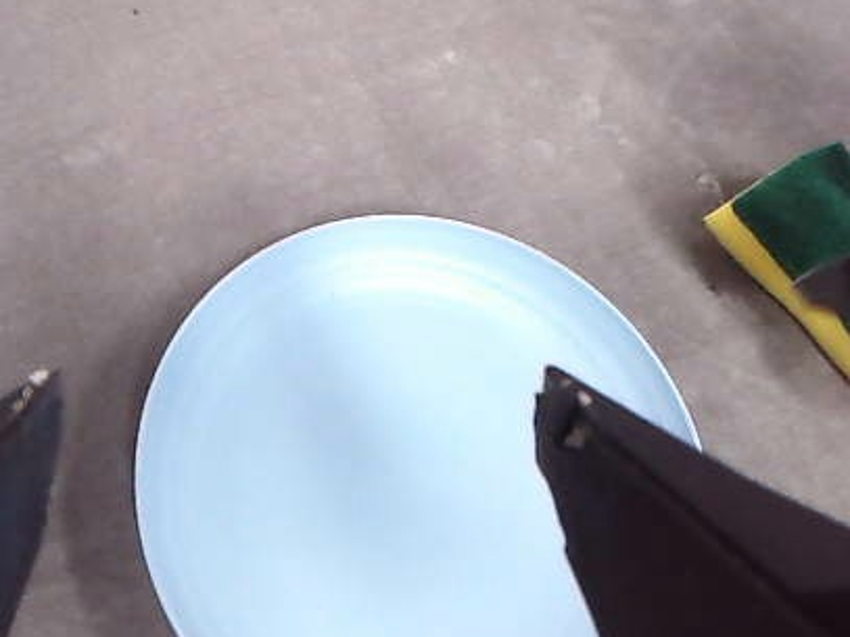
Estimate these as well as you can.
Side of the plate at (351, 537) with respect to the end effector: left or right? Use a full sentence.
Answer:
To line up with the plate at (351, 537), the gripper must shift right.
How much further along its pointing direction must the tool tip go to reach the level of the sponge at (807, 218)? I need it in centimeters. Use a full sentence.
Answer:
To be level with the sponge at (807, 218), the gripper must still advance 25.6 cm.
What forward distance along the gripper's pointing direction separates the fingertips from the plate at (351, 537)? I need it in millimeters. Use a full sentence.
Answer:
The plate at (351, 537) lies ahead of the gripper tips, along the gripper axis, by 163 mm.
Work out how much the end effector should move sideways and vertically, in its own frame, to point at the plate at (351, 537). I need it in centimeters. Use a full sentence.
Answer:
In the gripper frame, pointing the fingers straight at the plate at (351, 537) calls for a shift of 1.9 cm right and 15.8 cm down.
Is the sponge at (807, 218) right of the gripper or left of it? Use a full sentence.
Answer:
To center on the sponge at (807, 218), the arm must translate right.
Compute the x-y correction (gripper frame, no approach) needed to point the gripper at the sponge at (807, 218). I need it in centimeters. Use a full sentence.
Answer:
To center the sponge at (807, 218) on the tool axis, the gripper moves 21.1 cm right and 7.0 cm down.
